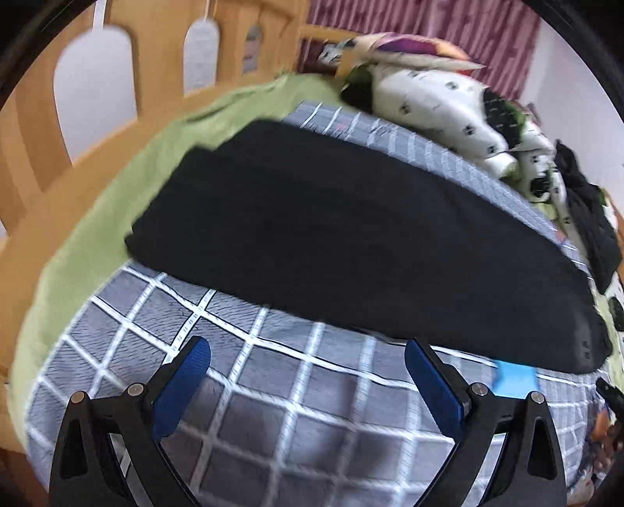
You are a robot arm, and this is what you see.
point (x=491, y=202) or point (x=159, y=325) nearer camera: point (x=159, y=325)
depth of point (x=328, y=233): 20.8 cm
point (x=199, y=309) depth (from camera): 15.7 cm
